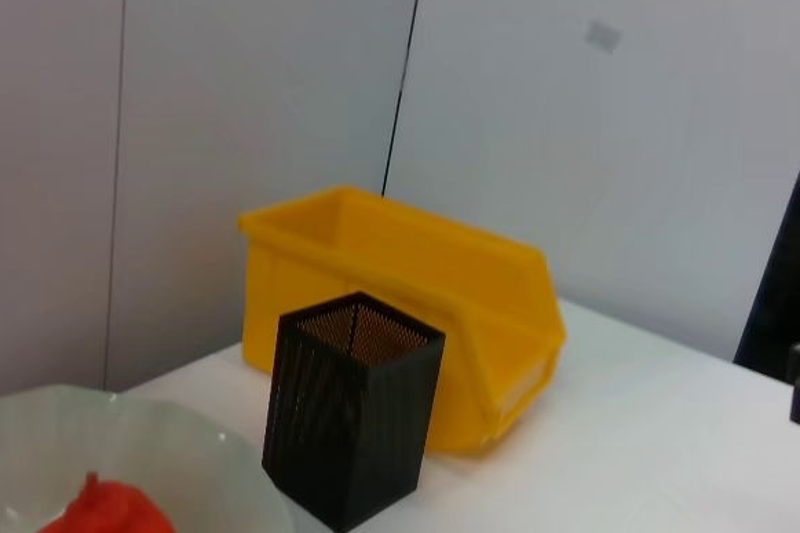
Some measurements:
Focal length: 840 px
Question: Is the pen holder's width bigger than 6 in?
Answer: no

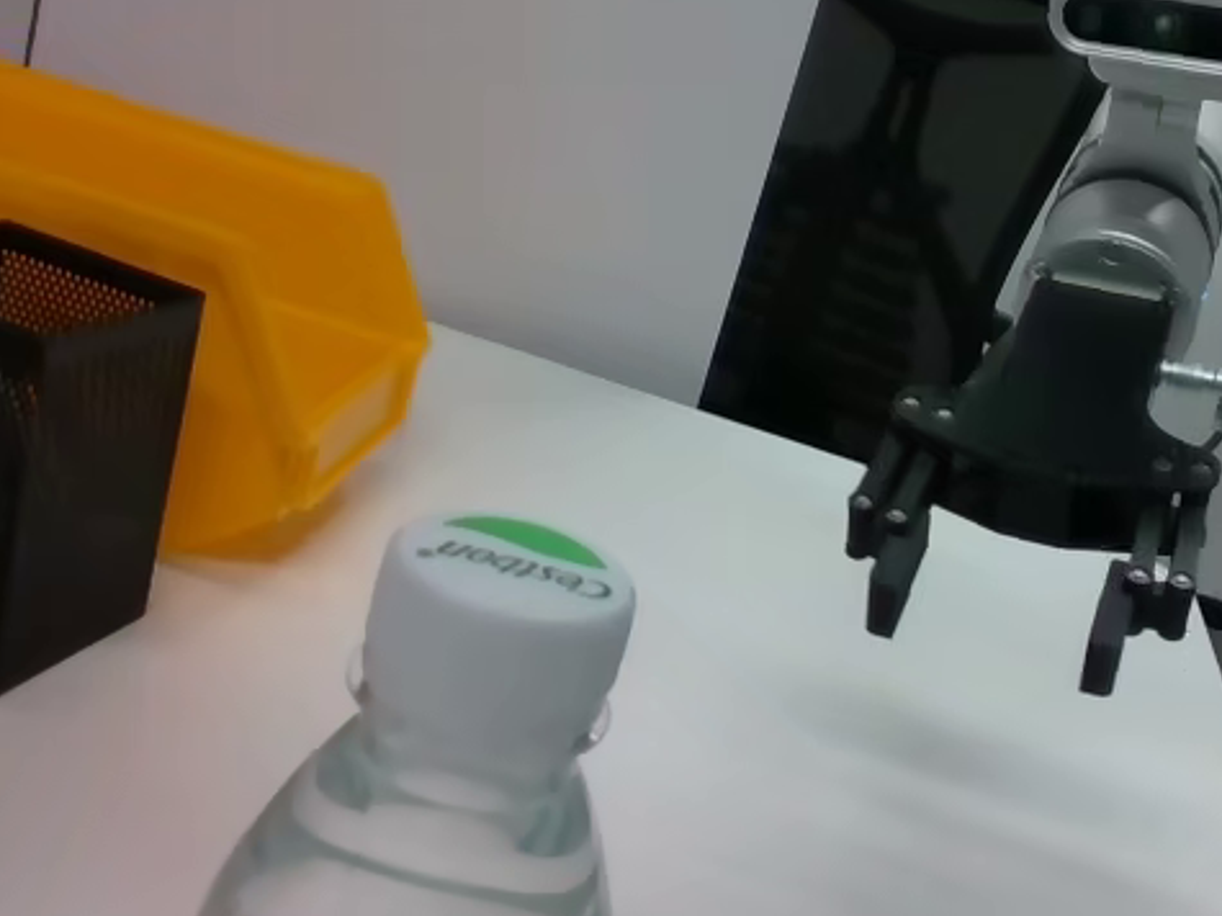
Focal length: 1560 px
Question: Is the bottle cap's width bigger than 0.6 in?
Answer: yes

